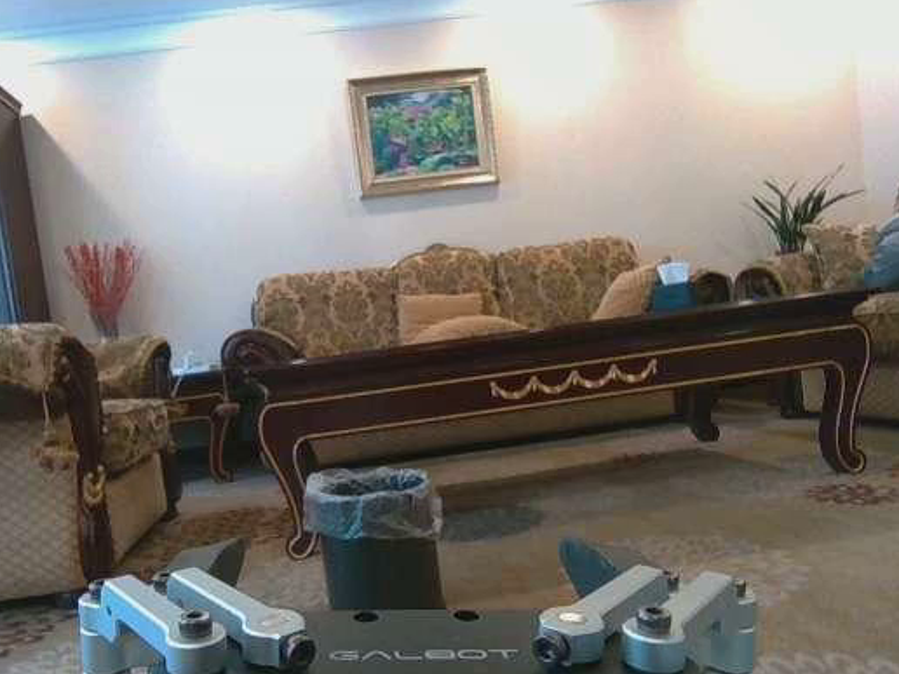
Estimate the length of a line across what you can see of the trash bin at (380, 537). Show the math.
Real span ~ 21.4 cm
Edge pixels: (321, 539), (438, 537)
Span in pixels = sqrt((438 - 321)**2 + (539 - 537)**2) = 117 px
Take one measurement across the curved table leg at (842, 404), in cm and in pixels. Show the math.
Real span ~ 29.7 cm
Edge pixels: (842, 364), (842, 471)
Span in pixels = 471 - 364 = 107 px
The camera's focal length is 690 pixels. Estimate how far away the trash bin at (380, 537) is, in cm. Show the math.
Distance = focal length * real span / span in pixels = 690 * 21.4 / 117 = 126.2 cm
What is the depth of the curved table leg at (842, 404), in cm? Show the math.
Distance = focal length * real span / span in pixels = 690 * 29.7 / 107 = 191.5 cm
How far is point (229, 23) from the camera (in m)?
3.814
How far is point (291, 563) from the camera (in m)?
1.765
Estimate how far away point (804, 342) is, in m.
1.866
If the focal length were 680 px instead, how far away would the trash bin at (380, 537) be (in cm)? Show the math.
Distance = focal length * real span / span in pixels = 680 * 21.4 / 117 = 124.4 cm
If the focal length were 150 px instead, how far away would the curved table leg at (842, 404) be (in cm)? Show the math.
Distance = focal length * real span / span in pixels = 150 * 29.7 / 107 = 41.6 cm
